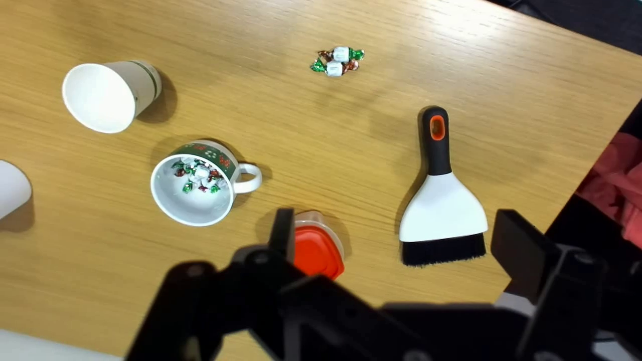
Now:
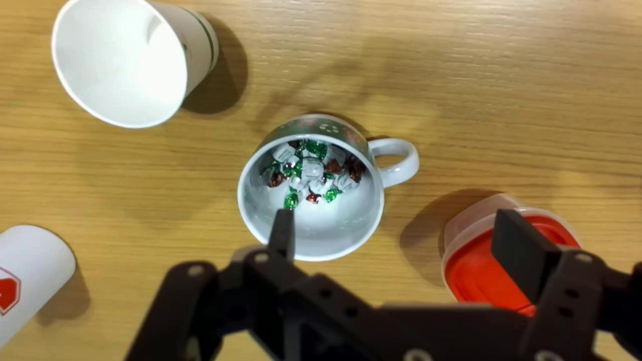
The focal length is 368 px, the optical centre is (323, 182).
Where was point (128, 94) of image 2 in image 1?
[99, 112]
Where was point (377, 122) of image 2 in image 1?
[248, 152]
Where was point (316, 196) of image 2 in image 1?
[204, 188]
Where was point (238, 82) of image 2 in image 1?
[170, 110]
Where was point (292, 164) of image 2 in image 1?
[191, 166]
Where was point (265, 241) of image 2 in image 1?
[161, 207]
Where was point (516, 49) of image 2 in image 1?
[330, 134]
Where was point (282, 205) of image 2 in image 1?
[181, 189]
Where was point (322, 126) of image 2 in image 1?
[207, 152]
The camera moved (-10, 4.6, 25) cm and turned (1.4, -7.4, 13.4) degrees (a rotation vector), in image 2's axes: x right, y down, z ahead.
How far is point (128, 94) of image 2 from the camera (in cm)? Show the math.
In image 1: (99, 112)
Lens distortion: small
Corrected for the turn = (99, 112) rotated by (-1.4, 7.4, -13.4) degrees = (152, 170)
Shift in y = 170 - 94 = 76 px
Pixels from centre = 170 - 182 = -12 px
Depth = (focal length * move down - pixels from centre * move ahead) / shift = (368 * 4.6 - (-12) * 25) / 76 = (1692.8 - (-300)) / 76 = 1992.8 / 76 = 26.2 cm
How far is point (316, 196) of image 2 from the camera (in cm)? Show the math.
In image 1: (204, 188)
Lens distortion: small
Corrected for the turn = (204, 188) rotated by (-1.4, 7.4, -13.4) degrees = (260, 218)
Shift in x = 260 - 316 = -56 px
Pixels from centre = 260 - 323 = -63 px
Depth = (focal length * move right - pixels from centre * move ahead) / shift = (368 * (-10) - (-63) * 25) / (-56) = (-3680 - (-1575)) / (-56) = -2105 / (-56) = 37.6 cm
